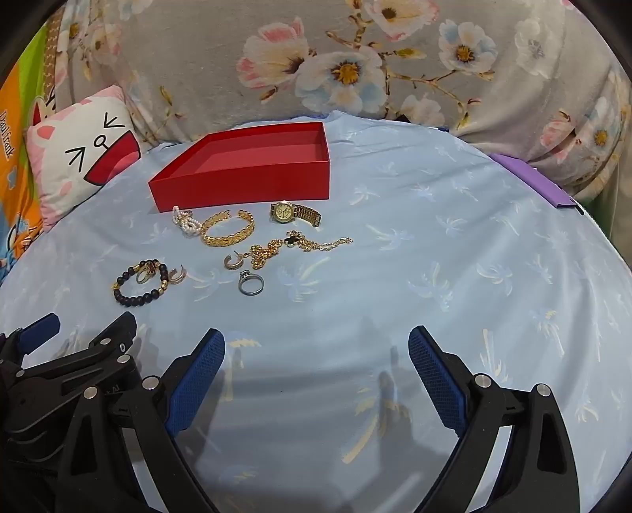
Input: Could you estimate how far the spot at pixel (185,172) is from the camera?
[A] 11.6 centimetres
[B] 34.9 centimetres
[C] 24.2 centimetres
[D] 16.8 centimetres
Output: B
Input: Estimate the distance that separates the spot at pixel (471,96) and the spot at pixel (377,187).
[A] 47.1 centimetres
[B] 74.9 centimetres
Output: A
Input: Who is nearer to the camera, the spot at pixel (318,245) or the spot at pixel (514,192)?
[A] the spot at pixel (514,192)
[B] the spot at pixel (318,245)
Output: B
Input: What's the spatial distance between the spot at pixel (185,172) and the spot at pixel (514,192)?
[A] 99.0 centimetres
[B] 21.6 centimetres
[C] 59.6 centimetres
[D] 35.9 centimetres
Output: C
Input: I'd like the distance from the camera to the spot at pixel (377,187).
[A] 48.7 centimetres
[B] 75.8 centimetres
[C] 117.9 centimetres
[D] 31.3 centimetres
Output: D
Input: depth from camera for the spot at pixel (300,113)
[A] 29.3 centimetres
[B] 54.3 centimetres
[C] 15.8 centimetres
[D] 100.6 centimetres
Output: B
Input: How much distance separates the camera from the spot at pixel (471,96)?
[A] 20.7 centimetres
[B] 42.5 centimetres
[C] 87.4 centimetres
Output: B
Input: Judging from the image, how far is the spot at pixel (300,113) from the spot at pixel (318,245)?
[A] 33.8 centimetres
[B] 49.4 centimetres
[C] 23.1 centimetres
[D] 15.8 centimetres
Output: B
